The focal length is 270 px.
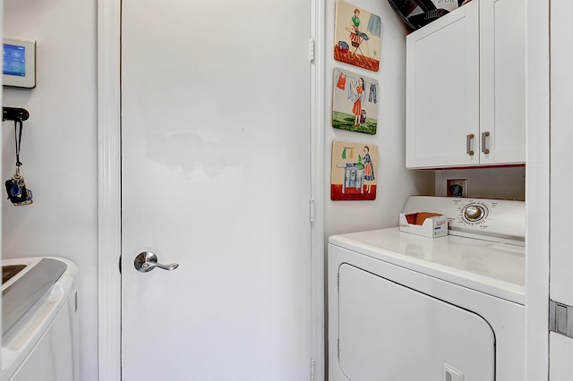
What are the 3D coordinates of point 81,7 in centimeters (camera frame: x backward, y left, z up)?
(-101, 76, 68)

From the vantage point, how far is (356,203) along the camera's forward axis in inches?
63.5

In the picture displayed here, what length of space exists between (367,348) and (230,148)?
3.40 feet

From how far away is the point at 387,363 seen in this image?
1.03m

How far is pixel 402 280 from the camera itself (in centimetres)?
99

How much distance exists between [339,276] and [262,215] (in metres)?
0.47

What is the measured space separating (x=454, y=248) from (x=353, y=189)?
586mm

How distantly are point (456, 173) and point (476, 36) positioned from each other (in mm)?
799

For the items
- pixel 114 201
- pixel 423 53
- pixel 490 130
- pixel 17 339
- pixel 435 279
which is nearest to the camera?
pixel 17 339

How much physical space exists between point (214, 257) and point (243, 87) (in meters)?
0.80

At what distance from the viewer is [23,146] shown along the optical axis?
3.13 ft

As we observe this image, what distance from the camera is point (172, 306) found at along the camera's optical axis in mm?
1152

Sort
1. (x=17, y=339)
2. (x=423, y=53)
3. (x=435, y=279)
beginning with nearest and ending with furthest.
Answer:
1. (x=17, y=339)
2. (x=435, y=279)
3. (x=423, y=53)

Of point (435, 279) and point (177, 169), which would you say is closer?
point (435, 279)

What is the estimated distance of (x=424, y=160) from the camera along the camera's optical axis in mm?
1571

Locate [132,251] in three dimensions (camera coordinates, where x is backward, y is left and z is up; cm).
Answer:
(-109, 61, -24)

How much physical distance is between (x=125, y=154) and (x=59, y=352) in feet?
2.21

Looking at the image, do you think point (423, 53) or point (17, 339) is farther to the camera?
point (423, 53)

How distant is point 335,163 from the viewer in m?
1.52

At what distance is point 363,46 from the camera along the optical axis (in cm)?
160

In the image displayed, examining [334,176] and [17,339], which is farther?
[334,176]

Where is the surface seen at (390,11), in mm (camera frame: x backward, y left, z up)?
(-1699, -647, 1113)

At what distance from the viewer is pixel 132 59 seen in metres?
1.08
